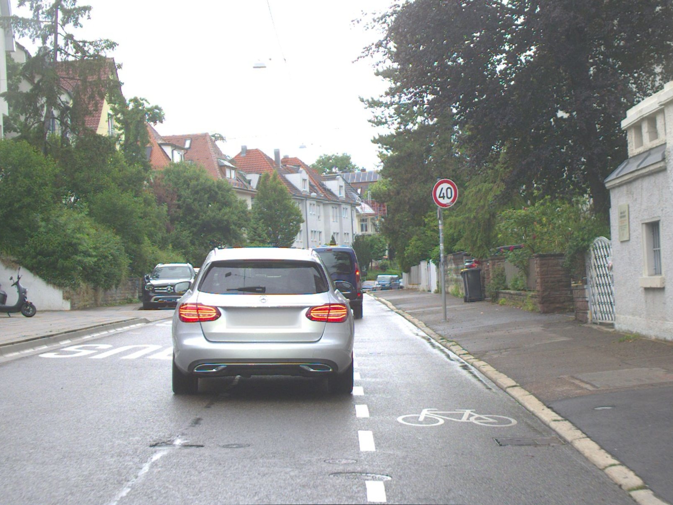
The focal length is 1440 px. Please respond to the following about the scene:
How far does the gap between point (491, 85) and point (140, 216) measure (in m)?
37.5

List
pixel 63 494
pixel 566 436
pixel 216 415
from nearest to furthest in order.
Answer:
pixel 63 494 < pixel 566 436 < pixel 216 415

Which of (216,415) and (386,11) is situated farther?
(386,11)

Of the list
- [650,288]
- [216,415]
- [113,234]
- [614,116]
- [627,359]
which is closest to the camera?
[216,415]

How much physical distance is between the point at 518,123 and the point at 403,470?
570 inches

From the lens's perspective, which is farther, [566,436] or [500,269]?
[500,269]

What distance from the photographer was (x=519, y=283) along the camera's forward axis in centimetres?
3649

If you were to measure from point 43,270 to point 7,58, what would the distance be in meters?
16.2

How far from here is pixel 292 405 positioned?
13.2 metres

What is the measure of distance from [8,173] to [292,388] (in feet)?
118

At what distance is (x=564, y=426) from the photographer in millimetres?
11426

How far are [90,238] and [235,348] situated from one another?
121ft

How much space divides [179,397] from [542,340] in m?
7.90

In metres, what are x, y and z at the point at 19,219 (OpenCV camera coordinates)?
(-10.79, -1.10, 48.98)

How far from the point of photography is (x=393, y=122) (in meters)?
78.4

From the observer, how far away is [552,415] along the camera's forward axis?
1207 centimetres

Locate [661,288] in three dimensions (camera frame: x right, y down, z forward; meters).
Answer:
(4.18, 0.46, 18.53)

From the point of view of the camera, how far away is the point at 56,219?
159 ft

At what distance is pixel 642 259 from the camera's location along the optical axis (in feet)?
64.4

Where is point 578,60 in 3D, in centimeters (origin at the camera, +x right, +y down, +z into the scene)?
(377, -296, 2245)

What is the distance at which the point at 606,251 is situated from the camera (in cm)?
2254

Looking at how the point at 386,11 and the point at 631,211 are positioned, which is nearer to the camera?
the point at 631,211

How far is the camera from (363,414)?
12.5m
